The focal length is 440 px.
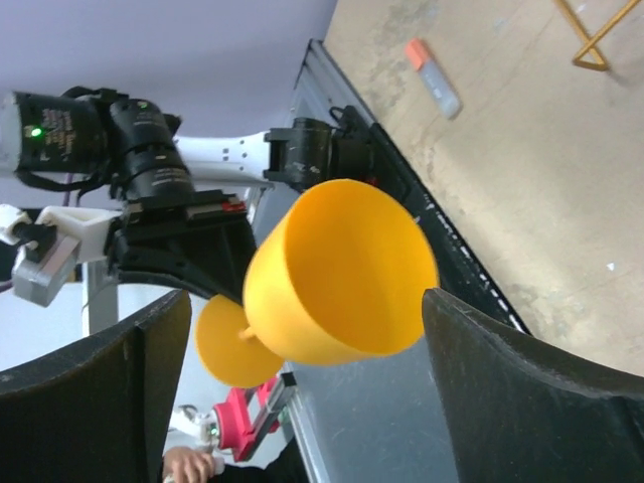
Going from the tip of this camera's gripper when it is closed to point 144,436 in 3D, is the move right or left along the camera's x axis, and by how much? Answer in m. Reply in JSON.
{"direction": "left", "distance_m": 0.037}

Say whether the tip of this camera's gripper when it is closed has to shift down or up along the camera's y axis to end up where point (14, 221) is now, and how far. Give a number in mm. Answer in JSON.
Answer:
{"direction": "up", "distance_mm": 30}

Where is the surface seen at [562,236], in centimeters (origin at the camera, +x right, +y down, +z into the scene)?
(20.8, -0.4, 38.0)

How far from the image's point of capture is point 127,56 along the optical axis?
2.257 feet

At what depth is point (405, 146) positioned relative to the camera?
0.565 m

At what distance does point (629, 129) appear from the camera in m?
0.331

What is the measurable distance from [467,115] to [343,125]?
0.744ft

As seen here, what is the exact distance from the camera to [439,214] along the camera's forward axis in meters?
0.509

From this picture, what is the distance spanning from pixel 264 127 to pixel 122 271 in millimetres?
622

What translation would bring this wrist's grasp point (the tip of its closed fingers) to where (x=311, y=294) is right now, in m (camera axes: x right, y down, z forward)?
(0.001, 0.006, 0.044)

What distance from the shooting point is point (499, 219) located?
0.438 m

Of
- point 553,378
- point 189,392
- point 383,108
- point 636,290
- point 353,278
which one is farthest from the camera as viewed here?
point 189,392

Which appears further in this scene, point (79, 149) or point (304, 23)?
point (304, 23)

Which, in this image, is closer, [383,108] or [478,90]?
[478,90]

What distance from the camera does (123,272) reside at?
0.310 m

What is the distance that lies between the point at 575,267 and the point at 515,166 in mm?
109

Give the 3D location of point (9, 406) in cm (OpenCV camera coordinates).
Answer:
(-4.2, 2.2, 5.7)

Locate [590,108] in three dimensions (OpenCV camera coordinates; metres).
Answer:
(0.217, -0.108, 0.357)

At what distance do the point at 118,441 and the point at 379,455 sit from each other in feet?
1.968

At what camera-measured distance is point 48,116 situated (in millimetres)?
312

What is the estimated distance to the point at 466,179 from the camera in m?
0.474

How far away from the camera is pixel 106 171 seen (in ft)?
1.122

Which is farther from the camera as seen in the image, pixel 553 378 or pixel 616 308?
pixel 616 308

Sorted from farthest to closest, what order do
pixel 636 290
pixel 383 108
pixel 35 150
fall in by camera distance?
1. pixel 383 108
2. pixel 636 290
3. pixel 35 150

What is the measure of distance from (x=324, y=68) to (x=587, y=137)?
0.482 m

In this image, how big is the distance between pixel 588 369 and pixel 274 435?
1.089 meters

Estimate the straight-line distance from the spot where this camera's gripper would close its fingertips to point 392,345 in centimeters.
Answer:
6.3
